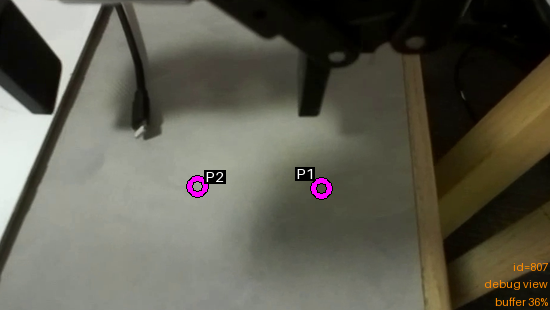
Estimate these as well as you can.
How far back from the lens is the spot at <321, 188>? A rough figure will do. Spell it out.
Nineteen centimetres.

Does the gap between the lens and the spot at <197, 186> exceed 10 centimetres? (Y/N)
Y.

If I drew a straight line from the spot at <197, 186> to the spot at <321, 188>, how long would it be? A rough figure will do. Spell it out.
Five centimetres.

